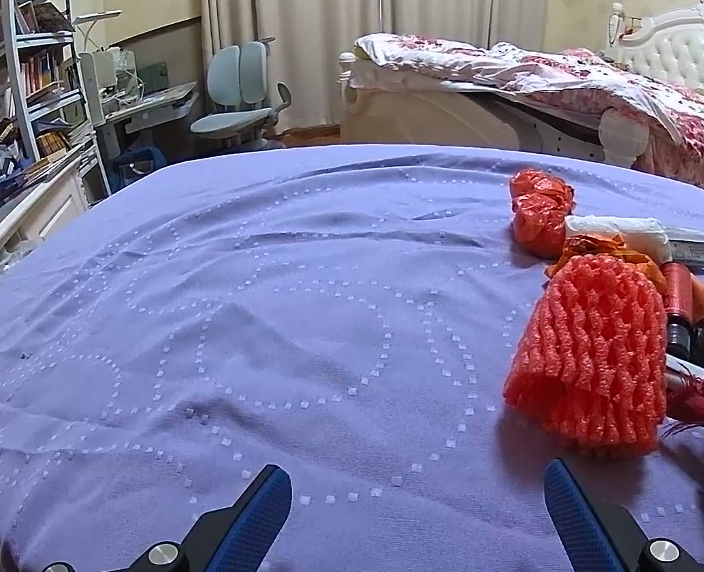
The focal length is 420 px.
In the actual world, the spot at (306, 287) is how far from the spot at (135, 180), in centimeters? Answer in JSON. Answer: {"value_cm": 187.9}
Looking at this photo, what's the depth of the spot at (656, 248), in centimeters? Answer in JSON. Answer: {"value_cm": 19.4}
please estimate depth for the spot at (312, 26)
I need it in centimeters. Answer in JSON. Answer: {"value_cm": 236.1}
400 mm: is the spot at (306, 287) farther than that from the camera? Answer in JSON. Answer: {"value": false}
